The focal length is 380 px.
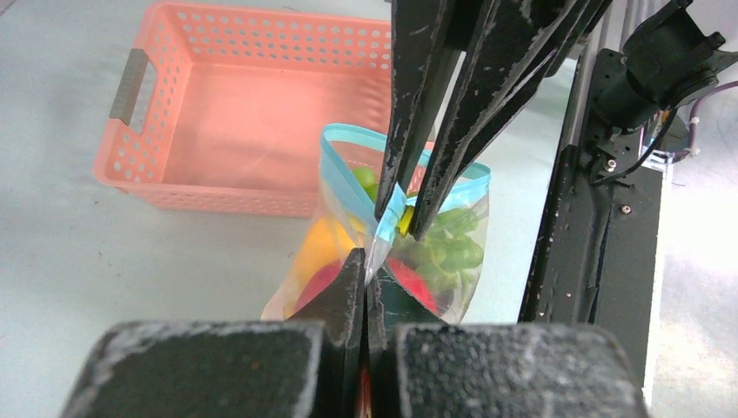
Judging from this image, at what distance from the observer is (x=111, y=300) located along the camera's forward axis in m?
0.359

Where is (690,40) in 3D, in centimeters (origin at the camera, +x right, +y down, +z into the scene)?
(29.1, -15.4, 33.8)

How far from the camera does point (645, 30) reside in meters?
0.369

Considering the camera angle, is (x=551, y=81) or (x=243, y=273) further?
(x=551, y=81)

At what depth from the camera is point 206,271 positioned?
1.231 feet

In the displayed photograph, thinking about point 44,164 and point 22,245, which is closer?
point 22,245

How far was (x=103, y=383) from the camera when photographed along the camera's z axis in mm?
31

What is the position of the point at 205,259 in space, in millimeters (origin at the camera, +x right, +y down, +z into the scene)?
(-169, 51, 379)

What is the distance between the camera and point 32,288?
0.357 m

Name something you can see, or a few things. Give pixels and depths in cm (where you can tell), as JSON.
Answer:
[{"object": "light blue zipper", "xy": [344, 187]}, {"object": "pink plastic basket", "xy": [235, 192], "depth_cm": 32.4}]

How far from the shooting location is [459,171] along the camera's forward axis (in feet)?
0.453

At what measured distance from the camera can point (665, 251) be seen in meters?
0.420

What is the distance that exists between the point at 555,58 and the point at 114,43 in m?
0.529

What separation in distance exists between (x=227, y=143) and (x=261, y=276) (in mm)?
158

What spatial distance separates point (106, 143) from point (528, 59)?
0.364 metres

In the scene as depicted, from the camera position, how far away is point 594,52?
513 millimetres

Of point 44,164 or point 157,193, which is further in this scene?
point 44,164

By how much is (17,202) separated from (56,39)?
216mm
